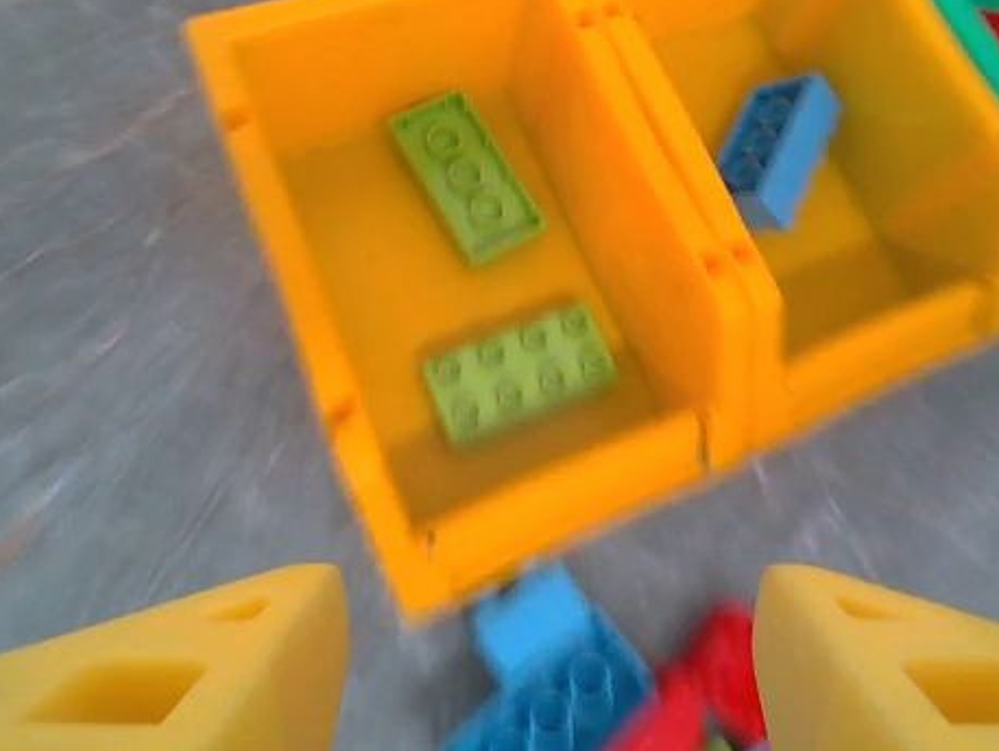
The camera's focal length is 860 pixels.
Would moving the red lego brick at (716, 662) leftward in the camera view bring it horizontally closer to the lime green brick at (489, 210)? Yes
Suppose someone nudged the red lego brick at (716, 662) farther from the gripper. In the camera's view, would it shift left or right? Right
